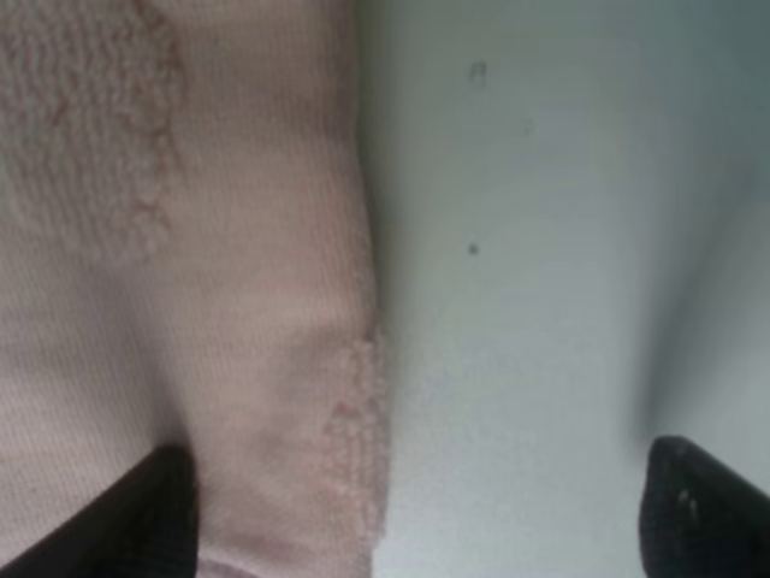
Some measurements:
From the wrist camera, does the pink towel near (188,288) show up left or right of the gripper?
left
